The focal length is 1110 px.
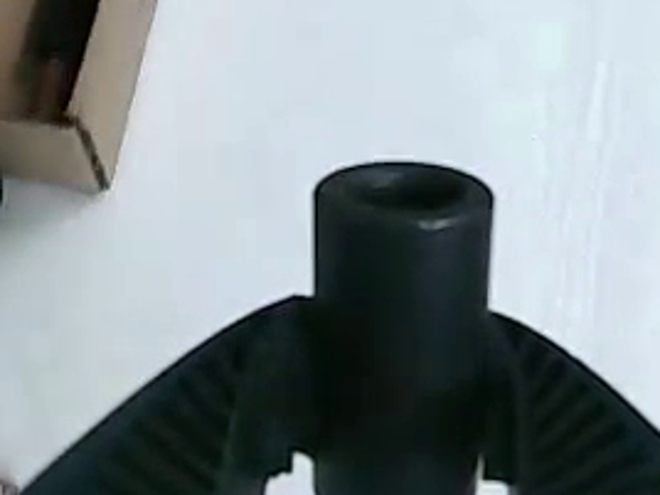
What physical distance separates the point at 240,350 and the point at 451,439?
28 millimetres

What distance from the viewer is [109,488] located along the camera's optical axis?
105 millimetres

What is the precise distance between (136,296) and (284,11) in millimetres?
93

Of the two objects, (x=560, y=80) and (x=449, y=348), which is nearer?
(x=449, y=348)

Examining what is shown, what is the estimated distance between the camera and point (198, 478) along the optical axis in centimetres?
10.6

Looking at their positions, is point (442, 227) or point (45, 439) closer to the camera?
point (442, 227)

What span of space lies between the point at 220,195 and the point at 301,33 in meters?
0.054

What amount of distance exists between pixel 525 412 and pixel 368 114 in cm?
20.4

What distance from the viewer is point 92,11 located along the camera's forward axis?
30.7cm

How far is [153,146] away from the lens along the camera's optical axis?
1.003ft

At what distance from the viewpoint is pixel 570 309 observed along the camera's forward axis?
0.300 metres

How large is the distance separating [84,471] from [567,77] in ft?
0.801

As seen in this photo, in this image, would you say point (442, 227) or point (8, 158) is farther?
point (8, 158)

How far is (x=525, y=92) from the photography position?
31.9cm

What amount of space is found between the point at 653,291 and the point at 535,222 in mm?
38

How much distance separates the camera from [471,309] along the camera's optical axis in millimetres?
128

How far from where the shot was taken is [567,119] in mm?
318

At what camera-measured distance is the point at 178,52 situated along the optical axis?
31.4cm

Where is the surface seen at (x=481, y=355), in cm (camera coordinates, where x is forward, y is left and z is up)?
(13.2, -1.8, -1.3)

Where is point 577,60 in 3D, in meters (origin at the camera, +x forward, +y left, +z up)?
(0.324, -0.074, 0.056)

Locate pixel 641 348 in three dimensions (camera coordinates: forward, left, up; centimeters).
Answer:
(30.0, -8.5, -2.8)
